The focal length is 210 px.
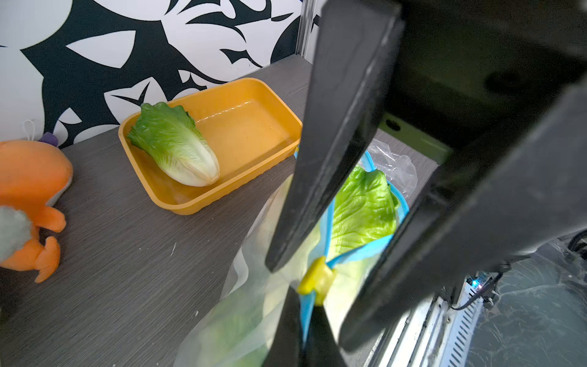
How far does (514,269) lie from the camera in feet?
1.605

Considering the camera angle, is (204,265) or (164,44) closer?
(204,265)

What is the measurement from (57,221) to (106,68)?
290 millimetres

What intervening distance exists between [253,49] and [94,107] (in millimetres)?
449

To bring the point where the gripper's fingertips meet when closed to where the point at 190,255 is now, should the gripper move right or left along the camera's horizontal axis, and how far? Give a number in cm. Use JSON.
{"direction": "left", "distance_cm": 20.6}

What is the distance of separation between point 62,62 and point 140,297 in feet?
1.382

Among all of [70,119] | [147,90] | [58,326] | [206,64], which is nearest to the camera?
[58,326]

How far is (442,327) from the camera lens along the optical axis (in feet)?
1.314

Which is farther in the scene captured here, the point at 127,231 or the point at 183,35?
the point at 183,35

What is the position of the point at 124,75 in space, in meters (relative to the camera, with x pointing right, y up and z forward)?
(-0.388, 0.209, 0.454)

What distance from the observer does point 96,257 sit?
14.01 inches

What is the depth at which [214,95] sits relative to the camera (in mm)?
521

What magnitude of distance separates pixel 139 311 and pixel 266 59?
2.408ft

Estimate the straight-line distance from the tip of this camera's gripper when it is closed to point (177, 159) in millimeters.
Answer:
382

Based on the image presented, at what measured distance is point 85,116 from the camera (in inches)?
17.52

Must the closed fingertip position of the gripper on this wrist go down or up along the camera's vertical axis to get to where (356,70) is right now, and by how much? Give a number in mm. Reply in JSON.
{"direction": "up", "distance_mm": 77}

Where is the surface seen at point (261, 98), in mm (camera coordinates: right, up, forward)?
(-106, 206, 579)

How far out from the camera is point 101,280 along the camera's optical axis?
1.123 ft

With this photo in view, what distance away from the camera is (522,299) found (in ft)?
1.496

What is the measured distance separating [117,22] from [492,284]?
931 mm

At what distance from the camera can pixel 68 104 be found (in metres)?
0.413

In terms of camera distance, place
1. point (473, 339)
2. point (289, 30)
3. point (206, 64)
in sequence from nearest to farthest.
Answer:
1. point (473, 339)
2. point (206, 64)
3. point (289, 30)

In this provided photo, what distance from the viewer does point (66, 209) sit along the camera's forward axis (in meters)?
0.381

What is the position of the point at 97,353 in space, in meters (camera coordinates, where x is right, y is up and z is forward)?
(-0.296, -0.243, 0.300)

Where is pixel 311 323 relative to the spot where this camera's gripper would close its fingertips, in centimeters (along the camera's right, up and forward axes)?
(0.4, 0.4, -2.7)

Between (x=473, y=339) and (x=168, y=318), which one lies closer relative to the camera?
(x=168, y=318)

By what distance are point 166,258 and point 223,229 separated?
0.106m
